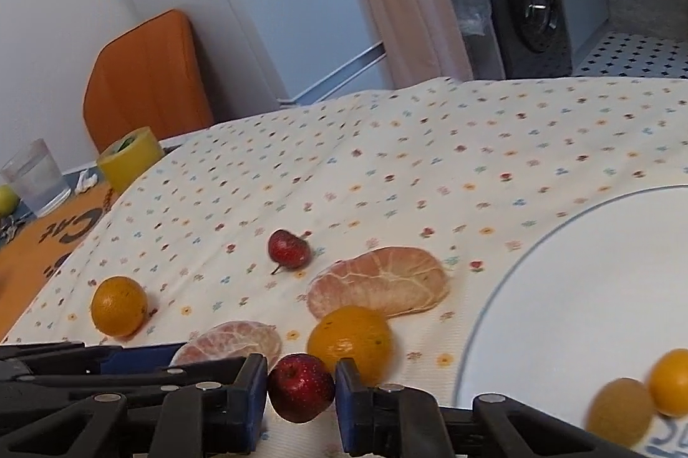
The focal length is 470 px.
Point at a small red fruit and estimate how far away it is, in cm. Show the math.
Location: (299, 384)
Endpoints: (280, 360), (318, 414)
Span in pixels = √((318 - 280)² + (414 - 360)²) = 66 px
Real span ≈ 1.9 cm
Distance from the camera = focal length × real span / span in pixels = 470 × 1.9 / 66 = 13.5 cm
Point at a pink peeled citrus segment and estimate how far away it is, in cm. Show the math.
Location: (392, 280)
Endpoints: (311, 284), (449, 280)
Span in pixels = √((449 - 311)² + (284 - 280)²) = 138 px
Real span ≈ 7.2 cm
Distance from the camera = focal length × real span / span in pixels = 470 × 7.2 / 138 = 24.5 cm
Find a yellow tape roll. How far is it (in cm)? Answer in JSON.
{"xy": [136, 151], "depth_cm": 50.6}
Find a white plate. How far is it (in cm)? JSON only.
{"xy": [649, 272], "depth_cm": 16.1}
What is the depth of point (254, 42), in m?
0.909
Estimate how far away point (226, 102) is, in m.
1.136
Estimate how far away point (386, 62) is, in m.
1.114
